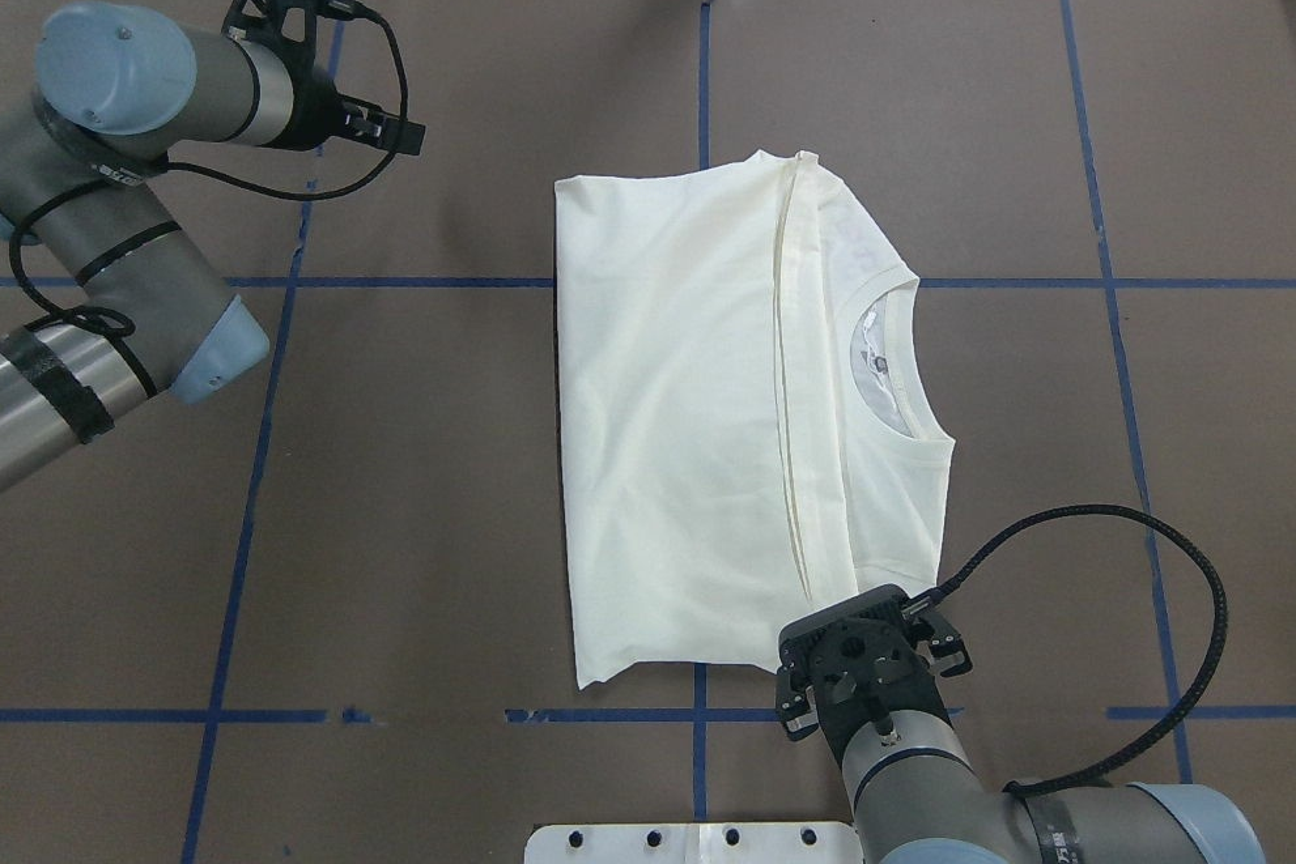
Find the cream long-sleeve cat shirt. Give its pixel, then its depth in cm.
(756, 456), 82.6 cm
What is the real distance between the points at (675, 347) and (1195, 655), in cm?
52.5
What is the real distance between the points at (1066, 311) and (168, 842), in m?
0.899
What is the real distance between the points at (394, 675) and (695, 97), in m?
0.640
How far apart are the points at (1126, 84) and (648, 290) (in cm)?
57.1
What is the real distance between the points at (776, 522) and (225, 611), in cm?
48.0
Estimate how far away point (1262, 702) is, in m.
0.766
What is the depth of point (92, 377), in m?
0.582
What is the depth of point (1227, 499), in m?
0.825
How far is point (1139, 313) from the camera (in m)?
0.892
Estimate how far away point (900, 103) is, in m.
0.977
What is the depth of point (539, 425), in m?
0.849
